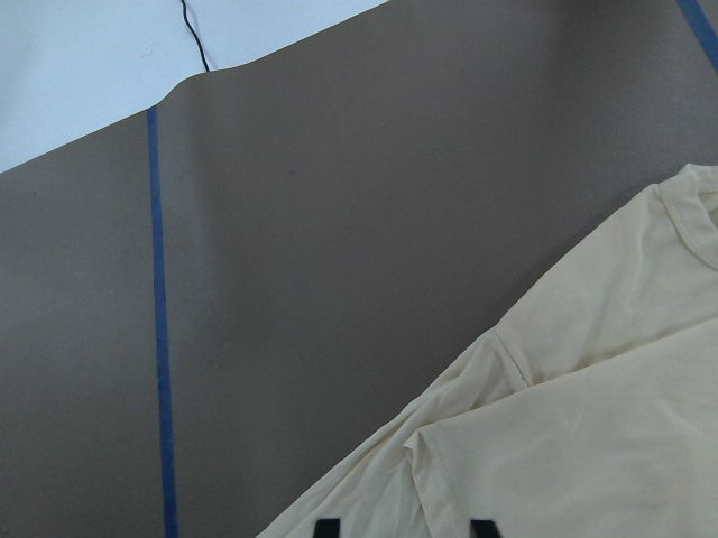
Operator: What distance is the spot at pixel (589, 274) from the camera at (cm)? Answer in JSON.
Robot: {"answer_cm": 28.7}
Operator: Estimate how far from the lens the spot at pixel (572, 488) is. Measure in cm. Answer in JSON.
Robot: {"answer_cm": 26.0}
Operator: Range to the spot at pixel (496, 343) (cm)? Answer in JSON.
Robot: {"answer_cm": 28.7}
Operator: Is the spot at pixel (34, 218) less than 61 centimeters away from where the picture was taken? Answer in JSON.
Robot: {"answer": true}
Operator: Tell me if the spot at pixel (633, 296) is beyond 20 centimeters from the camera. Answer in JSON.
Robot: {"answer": true}
